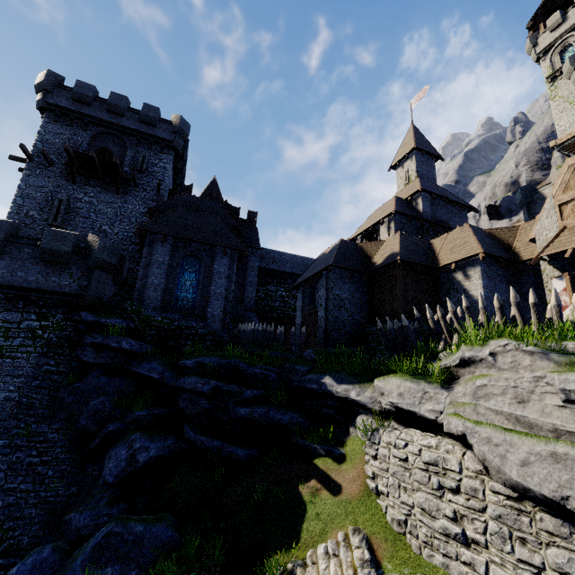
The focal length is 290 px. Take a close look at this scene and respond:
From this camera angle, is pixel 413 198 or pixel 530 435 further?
pixel 413 198

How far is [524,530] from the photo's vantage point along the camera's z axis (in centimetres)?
575

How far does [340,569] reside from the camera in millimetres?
7258

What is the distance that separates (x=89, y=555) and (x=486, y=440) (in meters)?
11.7

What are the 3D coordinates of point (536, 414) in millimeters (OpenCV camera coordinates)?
(5345, 2726, 6164)

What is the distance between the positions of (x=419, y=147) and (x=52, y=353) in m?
36.3

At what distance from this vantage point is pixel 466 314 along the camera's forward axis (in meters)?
10.4

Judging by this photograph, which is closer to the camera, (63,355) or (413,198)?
(63,355)

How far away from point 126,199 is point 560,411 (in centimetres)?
2814

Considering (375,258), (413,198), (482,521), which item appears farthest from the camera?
(413,198)

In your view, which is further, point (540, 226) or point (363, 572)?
point (540, 226)

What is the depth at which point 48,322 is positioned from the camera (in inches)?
617

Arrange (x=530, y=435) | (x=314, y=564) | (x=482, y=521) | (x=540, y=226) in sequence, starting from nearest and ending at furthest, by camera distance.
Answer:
(x=530, y=435) < (x=482, y=521) < (x=314, y=564) < (x=540, y=226)

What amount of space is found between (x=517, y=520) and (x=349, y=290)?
1464 cm

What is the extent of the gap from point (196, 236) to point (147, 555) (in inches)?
626

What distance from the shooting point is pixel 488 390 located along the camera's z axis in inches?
280

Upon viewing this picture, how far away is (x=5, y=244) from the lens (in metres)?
15.4

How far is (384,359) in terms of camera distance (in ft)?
43.4

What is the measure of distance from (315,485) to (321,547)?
6.68 ft

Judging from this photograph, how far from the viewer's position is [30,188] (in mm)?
21625

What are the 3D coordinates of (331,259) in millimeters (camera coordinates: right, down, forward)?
(3031, -1929, 19594)

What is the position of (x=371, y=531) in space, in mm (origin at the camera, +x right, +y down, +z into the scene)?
(2358, 6847, 8070)

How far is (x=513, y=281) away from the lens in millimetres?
17047
